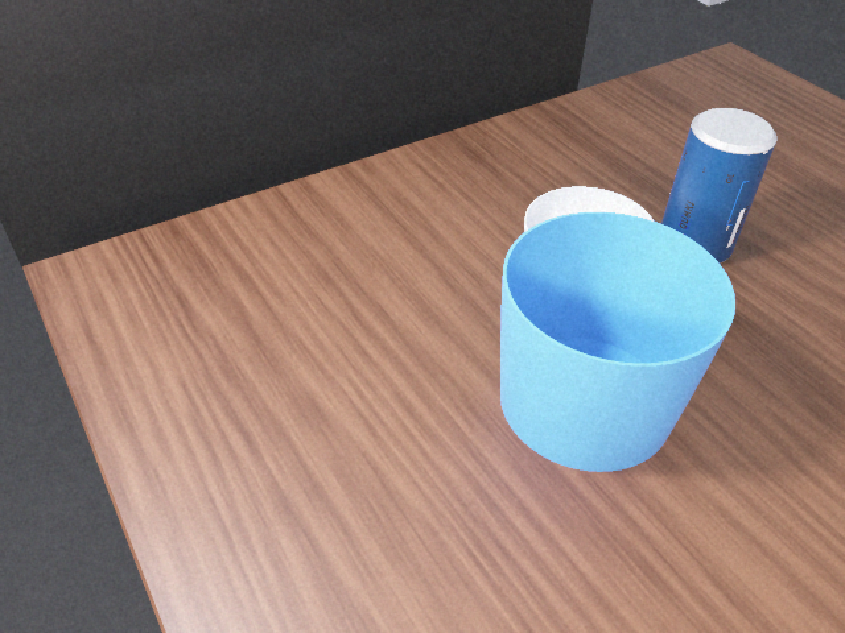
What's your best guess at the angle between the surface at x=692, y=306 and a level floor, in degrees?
86
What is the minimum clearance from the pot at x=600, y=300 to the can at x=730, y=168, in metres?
0.12
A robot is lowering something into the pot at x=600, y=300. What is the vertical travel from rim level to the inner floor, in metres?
0.12
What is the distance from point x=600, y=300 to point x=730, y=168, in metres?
0.15
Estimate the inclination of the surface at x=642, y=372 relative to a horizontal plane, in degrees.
89
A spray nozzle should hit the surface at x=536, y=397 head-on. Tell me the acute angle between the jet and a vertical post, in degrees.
85
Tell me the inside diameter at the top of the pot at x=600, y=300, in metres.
0.14
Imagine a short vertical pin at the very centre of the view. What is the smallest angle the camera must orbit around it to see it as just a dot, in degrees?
45
